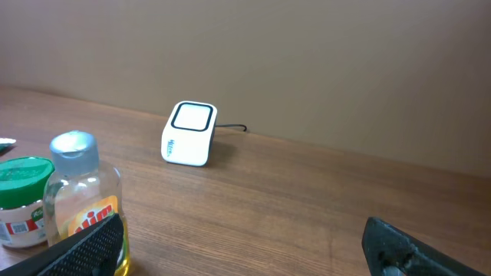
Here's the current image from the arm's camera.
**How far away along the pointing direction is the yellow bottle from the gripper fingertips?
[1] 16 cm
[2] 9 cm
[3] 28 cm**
[2] 9 cm

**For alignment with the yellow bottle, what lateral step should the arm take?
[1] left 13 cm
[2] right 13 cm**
[1] left 13 cm

